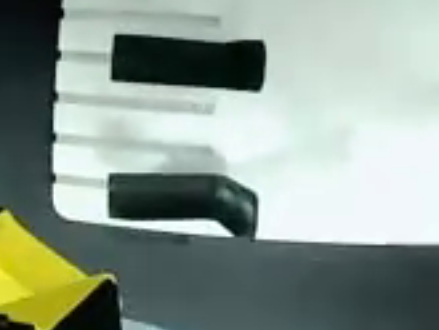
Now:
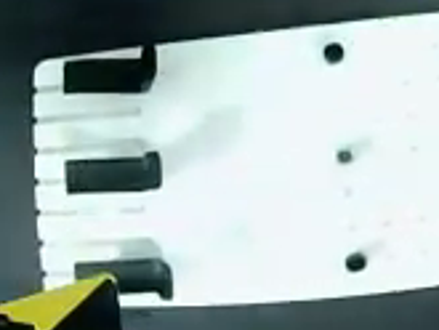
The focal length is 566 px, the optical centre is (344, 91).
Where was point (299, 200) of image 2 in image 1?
[414, 127]
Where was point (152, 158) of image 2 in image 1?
[253, 48]
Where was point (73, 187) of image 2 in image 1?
[118, 72]
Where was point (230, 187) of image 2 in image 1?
[332, 98]
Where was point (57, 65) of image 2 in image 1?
out of view
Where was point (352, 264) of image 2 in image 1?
out of view
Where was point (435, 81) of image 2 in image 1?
out of view
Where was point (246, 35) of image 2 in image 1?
out of view
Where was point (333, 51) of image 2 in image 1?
out of view
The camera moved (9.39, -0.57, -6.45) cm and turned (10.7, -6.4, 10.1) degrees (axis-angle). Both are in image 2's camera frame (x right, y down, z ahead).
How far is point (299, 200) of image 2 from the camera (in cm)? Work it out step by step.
Match in image 1: (414, 127)
Lens distortion: small
With the camera's turn undone = (414, 127) rotated by (-10.7, 6.4, -10.1) degrees = (497, 218)
Parallax in x = 497 − 299 = 198 px
Pixels from centre = 497 − 344 = 153 px
Depth = (focal length × move right − pixels from centre × move ahead) ÷ parallax = (566 × 9.39 − 153 × (-6.45)) ÷ 198 = (5314.74 − (-986.85)) ÷ 198 = 6301.59 ÷ 198 = 31.8 cm
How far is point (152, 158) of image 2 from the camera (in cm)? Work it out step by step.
Match in image 1: (253, 48)
Lens distortion: too large to triangulate
Depth by eye ≈ 28.8 cm
